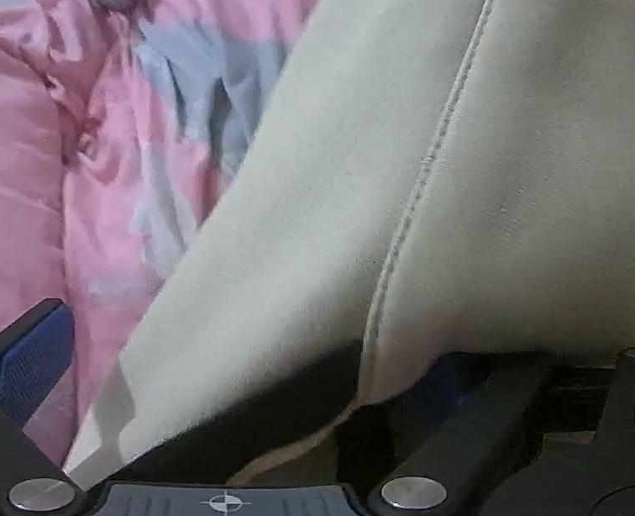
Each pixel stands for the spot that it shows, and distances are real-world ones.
Between point (145, 297) and point (507, 443), what's the distance?
It comes to 38 cm.

what is distance between point (3, 29) and point (486, 313)
It's about 58 cm.

Out of point (527, 243) and point (145, 297), which one is the farther away?
Farther: point (145, 297)

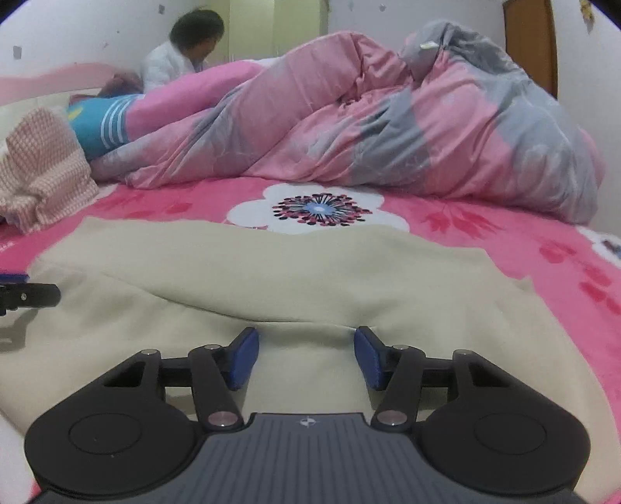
Between point (235, 257) and point (98, 194), what's the distance?
It comes to 60 cm.

what is distance between point (400, 278) and point (499, 333)
It's about 7 cm.

Out of point (98, 194) and point (502, 120), which one is the farther away?
Farther: point (98, 194)

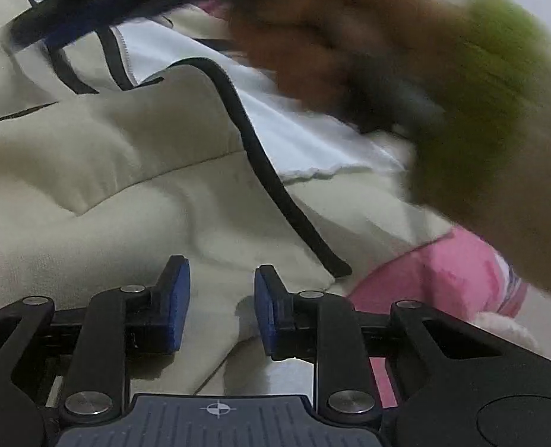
Between point (316, 24) and point (1, 326), what's the distance?
It comes to 16 cm.

what is distance between point (549, 9) and point (429, 335)
It's about 162 cm.

Out of point (316, 24) and point (412, 313), which one is the farther away?
Farther: point (316, 24)

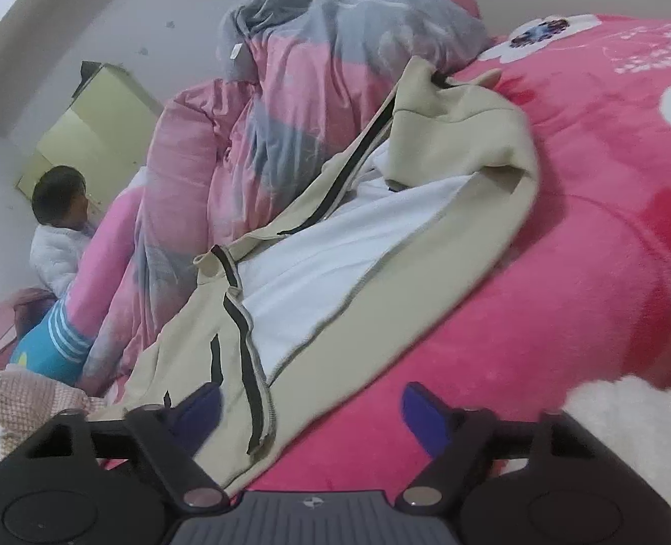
Between point (403, 274) and point (347, 415), what's the distance?
It comes to 11 cm.

what is distance between point (237, 202) and point (601, 142)
It's about 56 cm.

Out of point (403, 274) and point (347, 415), which one is the farther away?
Farther: point (403, 274)

